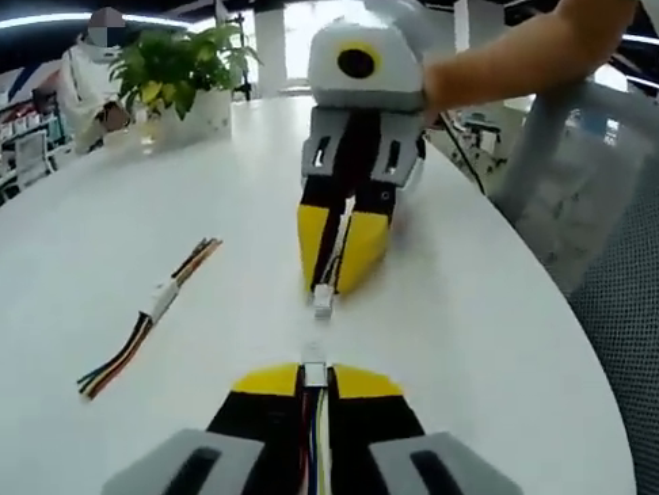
State how much farther from the camera the table at <499, 303> is than the spot at <433, 380>.
From the viewpoint, the table at <499, 303> is farther than the spot at <433, 380> by approximately 3.8 cm.
State how much farther from the camera the spot at <227, 0> is than the spot at <453, 377>.
From the viewpoint, the spot at <227, 0> is farther than the spot at <453, 377> by approximately 360.5 cm.
State how much farther from the camera the spot at <387, 105> is than the spot at <266, 419>.
From the viewpoint, the spot at <387, 105> is farther than the spot at <266, 419> by approximately 10.9 cm.
